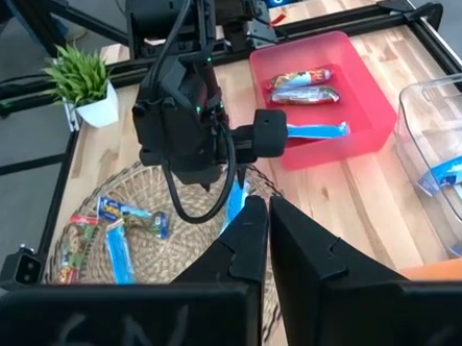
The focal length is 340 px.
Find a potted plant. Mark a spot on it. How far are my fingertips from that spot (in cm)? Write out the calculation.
Where the fingertips would meet: at (273, 213), depth ~ 10.9 cm
Potted plant: at (77, 73), depth ~ 60.0 cm
Forward = object depth - fingertip depth = 60.0 - 10.9 = 49.1 cm
Right of the fingertips ~ -30.0 cm
Down from the fingertips ~ -16.5 cm
Straight-line distance = sqrt(forward**2 + right**2 + down**2) = sqrt(49.1**2 + (-30.0)**2 + (-16.5)**2) = 59.9 cm
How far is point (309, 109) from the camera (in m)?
0.62
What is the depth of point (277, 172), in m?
0.55
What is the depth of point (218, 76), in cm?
72.9
